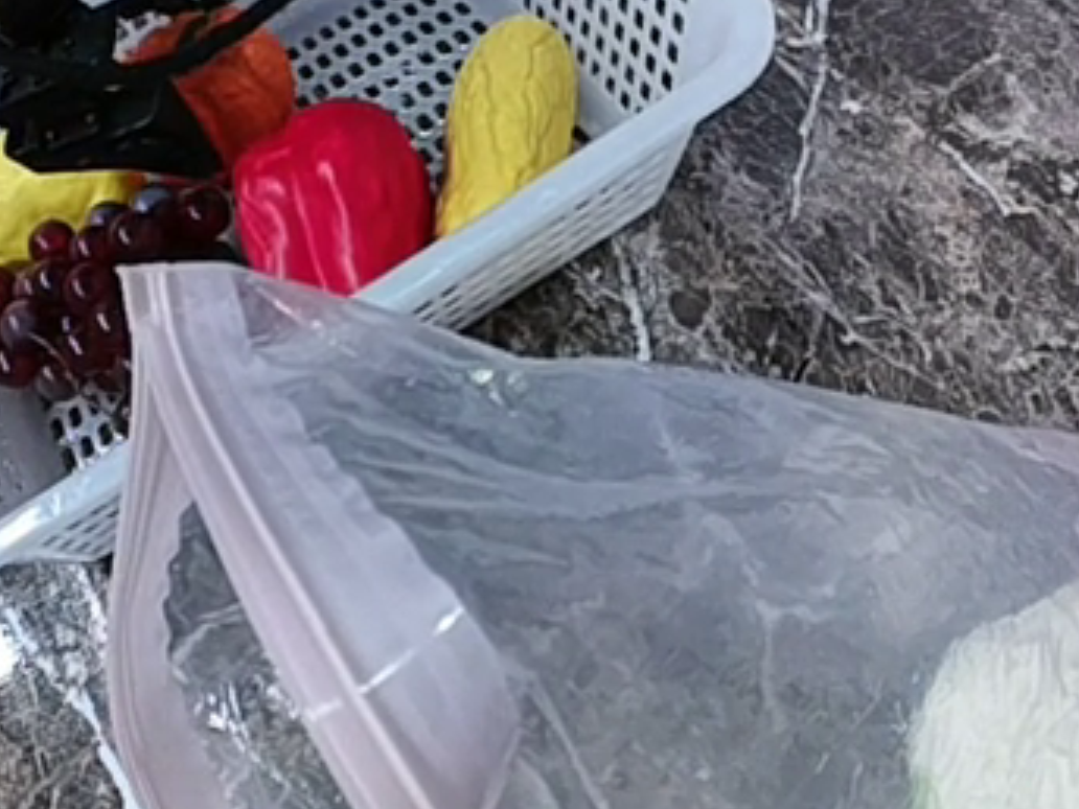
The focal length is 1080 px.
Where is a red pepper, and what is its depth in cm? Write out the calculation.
Position in the image: (330, 189)
Edge pixels: (245, 247), (415, 153)
Size in the image = √((415 − 245)² + (247 − 153)²) = 194 px
Real size ≈ 6.9 cm
Depth = focal length × real size ÷ size in the image = 1080 × 6.9 ÷ 194 = 38.4 cm
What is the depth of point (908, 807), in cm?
26.8
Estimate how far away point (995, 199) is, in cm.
38.7
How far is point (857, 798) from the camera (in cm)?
27.2
